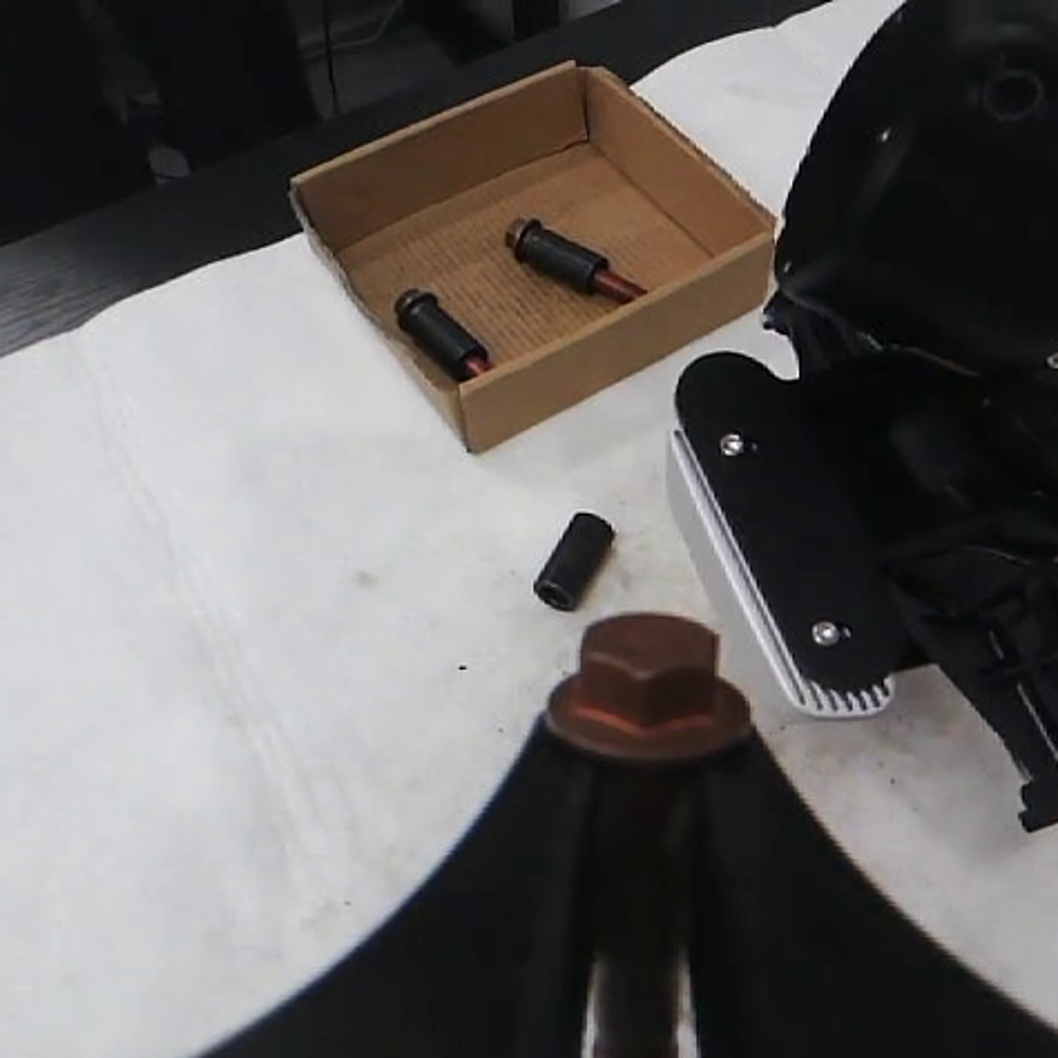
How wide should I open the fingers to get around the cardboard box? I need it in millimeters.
164 millimetres.

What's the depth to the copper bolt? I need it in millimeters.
105 millimetres.

